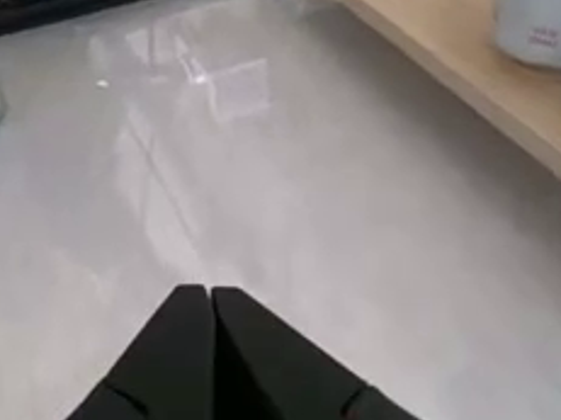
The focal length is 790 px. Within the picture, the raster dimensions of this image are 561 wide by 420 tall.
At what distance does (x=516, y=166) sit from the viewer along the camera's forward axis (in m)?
0.402

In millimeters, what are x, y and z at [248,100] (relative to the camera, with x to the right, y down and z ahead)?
(-20, -64, 460)

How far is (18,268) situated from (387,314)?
16.8 centimetres

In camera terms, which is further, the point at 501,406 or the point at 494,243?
the point at 494,243

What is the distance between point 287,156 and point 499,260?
0.388 feet

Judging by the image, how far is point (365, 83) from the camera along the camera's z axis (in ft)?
1.542

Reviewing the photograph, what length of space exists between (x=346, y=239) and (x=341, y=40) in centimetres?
18.8

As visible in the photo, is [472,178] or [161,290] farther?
[472,178]

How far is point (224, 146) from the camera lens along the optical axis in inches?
16.80

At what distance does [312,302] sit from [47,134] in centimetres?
20.0

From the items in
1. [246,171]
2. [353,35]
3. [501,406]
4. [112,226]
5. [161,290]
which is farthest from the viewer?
[353,35]

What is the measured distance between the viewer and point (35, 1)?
1.801 feet

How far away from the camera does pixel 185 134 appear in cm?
43.6

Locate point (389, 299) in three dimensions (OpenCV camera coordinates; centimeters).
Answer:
(4.3, 3.7, 33.7)

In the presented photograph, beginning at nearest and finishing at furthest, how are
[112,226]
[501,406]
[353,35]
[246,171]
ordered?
[501,406] < [112,226] < [246,171] < [353,35]

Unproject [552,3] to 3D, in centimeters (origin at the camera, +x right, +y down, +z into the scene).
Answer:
(11.1, -8.7, 35.1)

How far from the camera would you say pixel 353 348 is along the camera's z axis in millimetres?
318

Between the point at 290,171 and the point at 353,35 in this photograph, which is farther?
the point at 353,35

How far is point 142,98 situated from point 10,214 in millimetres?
119

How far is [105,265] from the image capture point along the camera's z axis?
1.176ft

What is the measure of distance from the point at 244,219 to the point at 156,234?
4.2cm

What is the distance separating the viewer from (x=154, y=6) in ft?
1.865

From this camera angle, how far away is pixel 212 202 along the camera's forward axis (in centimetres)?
39.0
